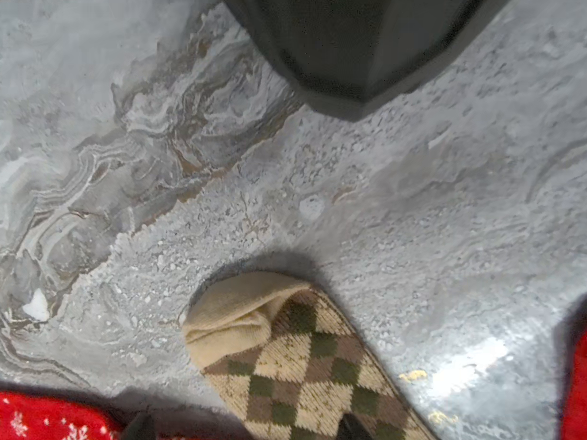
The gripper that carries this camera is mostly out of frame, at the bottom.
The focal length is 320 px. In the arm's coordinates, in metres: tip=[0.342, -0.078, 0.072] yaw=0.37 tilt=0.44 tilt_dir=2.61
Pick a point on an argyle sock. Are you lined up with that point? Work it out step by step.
Argyle sock: at (278, 352)
Going straight down, the gripper lands at: (285, 355)
Gap right in the picture ≈ -0.004 m
Gap up in the picture ≈ 0.001 m
Picture right, in the arm's axes = (cos(yaw), sin(yaw)) = (cos(0.37), sin(0.37)) = (0.932, 0.362)
Picture up, in the arm's axes = (-sin(yaw), cos(yaw)) = (-0.362, 0.932)
Move = gap right · picture right + gap up · picture up = -0.004 · (0.932, 0.362) + 0.001 · (-0.362, 0.932) = (-0.004, -0.001) m
Goal = tip + move = (0.342, -0.078) + (-0.004, -0.001) = (0.338, -0.079) m
Distance to move = √((-0.004)² + (-0.001)²) = 0.004 m
Lined up (within 0.02 m)? 0.004 < 0.02, so yes
